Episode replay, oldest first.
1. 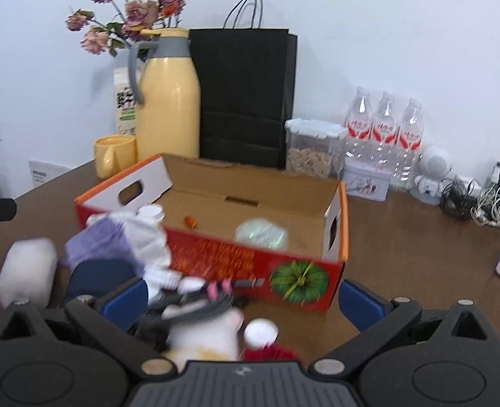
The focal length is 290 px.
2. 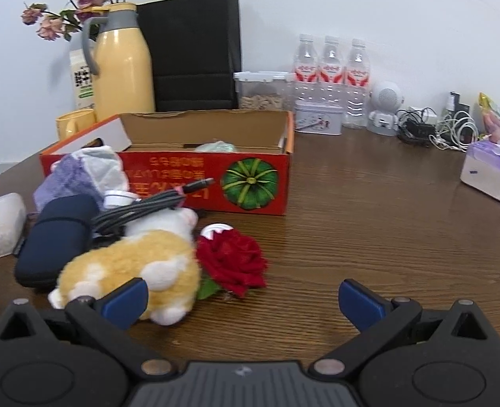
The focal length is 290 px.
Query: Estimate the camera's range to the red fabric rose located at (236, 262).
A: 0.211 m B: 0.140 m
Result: A
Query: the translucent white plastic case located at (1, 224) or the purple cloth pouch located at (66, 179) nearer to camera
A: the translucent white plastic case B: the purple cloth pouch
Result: A
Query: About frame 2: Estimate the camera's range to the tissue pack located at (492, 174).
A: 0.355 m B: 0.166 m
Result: A
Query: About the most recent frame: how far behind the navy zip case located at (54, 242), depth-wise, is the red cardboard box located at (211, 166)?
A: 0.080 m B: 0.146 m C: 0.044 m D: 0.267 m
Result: A
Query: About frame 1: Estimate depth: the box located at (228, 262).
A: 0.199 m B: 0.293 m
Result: B
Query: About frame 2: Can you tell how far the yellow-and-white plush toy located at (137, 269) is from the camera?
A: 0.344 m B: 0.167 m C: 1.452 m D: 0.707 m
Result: B
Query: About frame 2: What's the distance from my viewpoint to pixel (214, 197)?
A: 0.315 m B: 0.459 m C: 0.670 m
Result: A
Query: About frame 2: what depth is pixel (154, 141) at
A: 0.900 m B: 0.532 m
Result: B
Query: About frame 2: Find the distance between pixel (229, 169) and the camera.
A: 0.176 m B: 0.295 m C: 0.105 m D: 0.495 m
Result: B
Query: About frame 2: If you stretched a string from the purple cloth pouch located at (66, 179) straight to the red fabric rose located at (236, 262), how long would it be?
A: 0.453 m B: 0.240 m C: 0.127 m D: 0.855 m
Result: B
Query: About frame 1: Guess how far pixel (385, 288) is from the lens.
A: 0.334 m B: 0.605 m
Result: A
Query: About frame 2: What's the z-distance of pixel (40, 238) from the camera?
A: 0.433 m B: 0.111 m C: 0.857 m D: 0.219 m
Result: D
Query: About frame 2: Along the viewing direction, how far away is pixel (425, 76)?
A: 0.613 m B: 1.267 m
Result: A
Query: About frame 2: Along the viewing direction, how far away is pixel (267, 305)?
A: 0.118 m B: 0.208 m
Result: B
